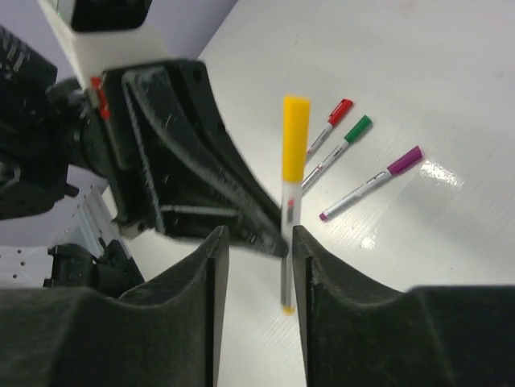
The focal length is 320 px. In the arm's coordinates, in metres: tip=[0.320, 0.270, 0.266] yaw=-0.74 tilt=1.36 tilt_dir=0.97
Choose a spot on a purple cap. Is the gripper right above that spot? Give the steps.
Purple cap: at (412, 157)
Where the gripper would land: (288, 244)
Offset right in the picture ≈ 0.054 m
Offset up in the picture ≈ 0.143 m
Picture right, in the arm's axes = (cos(yaw), sin(yaw)) = (cos(-0.74), sin(-0.74)) = (0.738, -0.674)
Picture up, in the arm's axes = (-sin(yaw), cos(yaw)) = (0.674, 0.738)
Move = offset right × picture right + offset up × picture up = 0.054 × (0.738, -0.674) + 0.143 × (0.674, 0.738) = (0.136, 0.069) m
Goal = tip + move = (0.320, 0.270) + (0.136, 0.069) = (0.456, 0.339) m
Distance to move = √(0.136² + 0.069²) = 0.153 m
Lined up (within 0.02 m)? 0.153 ≥ 0.02, so no
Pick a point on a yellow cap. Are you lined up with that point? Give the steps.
Yellow cap: at (295, 125)
Where the gripper would land: (288, 244)
Offset right in the picture ≈ 0.028 m
Offset up in the picture ≈ 0.040 m
Picture right, in the arm's axes = (cos(yaw), sin(yaw)) = (cos(-0.74), sin(-0.74)) = (0.738, -0.674)
Picture up, in the arm's axes = (-sin(yaw), cos(yaw)) = (0.674, 0.738)
Move = offset right × picture right + offset up × picture up = 0.028 × (0.738, -0.674) + 0.040 × (0.674, 0.738) = (0.048, 0.011) m
Goal = tip + move = (0.320, 0.270) + (0.048, 0.011) = (0.368, 0.281) m
Distance to move = √(0.048² + 0.011²) = 0.049 m
Lined up (within 0.02 m)? 0.049 ≥ 0.02, so no
